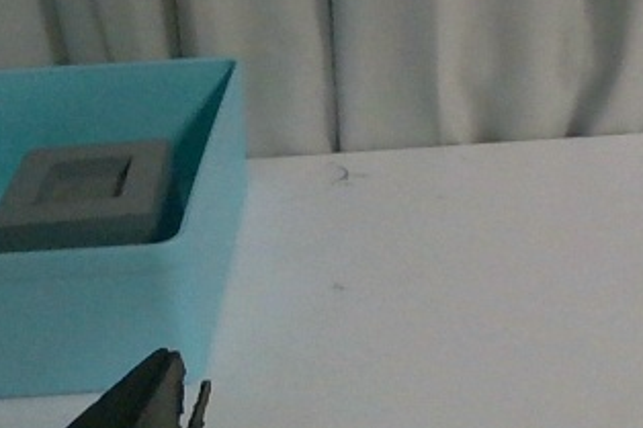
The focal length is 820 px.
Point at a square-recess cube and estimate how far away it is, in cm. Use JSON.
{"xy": [97, 193], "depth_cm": 47.9}
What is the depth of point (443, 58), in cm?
63.0
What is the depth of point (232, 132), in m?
0.547
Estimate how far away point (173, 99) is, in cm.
60.5
